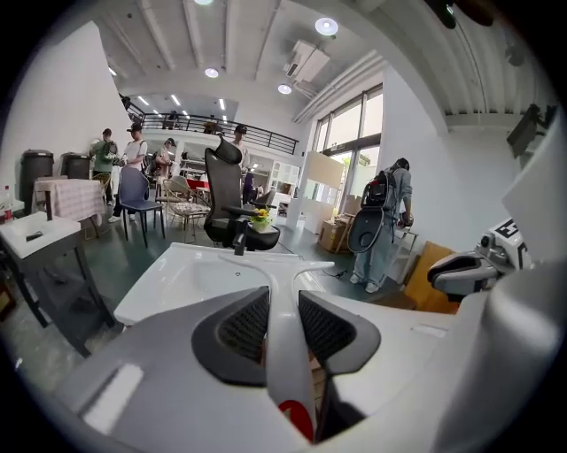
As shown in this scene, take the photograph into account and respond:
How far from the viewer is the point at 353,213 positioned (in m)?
2.507

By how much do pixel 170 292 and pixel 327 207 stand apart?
3.436 m

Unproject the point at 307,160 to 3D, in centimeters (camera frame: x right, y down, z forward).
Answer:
(57.6, -152.2, 291.5)

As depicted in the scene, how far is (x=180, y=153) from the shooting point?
454.2 centimetres

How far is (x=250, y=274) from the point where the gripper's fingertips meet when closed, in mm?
420

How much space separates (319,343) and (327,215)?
3.522m

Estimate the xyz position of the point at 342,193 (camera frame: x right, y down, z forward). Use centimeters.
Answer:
(166.4, -91.4, 353.2)

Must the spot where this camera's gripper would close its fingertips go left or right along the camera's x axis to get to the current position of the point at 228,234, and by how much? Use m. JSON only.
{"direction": "left", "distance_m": 0.360}

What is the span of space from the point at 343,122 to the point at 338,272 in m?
4.822

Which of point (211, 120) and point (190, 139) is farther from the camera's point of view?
point (211, 120)

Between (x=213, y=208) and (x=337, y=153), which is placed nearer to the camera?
(x=213, y=208)

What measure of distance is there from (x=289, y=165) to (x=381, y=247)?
4283 millimetres

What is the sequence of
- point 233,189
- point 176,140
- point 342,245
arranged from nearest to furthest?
point 233,189 → point 342,245 → point 176,140

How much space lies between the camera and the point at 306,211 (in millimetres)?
3214

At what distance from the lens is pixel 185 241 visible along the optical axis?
148.2cm

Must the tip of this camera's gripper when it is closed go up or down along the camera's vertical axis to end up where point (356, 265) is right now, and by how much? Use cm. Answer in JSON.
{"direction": "down", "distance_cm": 43.1}

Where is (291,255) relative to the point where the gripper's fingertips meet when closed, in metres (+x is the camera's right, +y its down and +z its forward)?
(0.034, 0.103, 0.587)

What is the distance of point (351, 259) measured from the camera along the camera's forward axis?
7.142 feet

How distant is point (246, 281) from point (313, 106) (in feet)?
21.333

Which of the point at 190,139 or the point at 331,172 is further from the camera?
the point at 190,139

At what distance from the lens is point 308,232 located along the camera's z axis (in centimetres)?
346.6

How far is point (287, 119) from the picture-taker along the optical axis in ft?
18.301

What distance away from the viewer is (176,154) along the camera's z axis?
450.8 centimetres

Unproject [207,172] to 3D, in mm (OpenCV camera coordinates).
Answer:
(-528, -371, 834)

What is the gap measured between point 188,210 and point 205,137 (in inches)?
218.31

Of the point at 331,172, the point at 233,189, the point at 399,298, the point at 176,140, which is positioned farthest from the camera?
the point at 176,140

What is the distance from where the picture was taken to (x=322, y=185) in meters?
3.335
